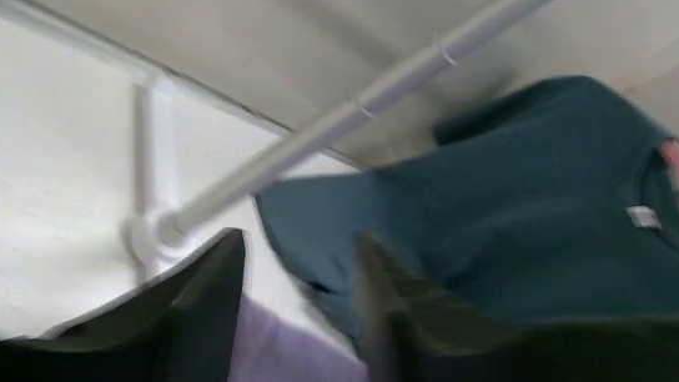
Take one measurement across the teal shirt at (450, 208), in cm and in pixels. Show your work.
Physical span ~ 48.7 cm
Edge pixels: (264, 223), (672, 192)
Apparent span = sqrt((672 - 264)**2 + (223 - 192)**2) = 409 px
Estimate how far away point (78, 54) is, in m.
0.499
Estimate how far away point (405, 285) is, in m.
0.096
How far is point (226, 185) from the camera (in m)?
0.396
